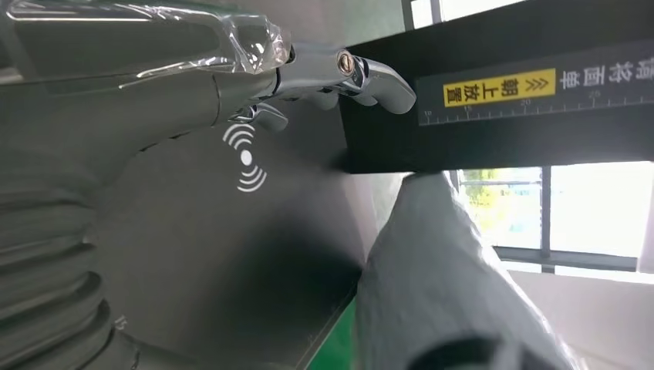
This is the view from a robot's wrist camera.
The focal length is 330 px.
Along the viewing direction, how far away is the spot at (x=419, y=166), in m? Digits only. 0.408
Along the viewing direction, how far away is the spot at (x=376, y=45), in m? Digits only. 0.382
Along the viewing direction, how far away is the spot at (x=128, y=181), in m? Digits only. 0.200
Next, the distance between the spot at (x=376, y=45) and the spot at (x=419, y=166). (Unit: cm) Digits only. 15.1
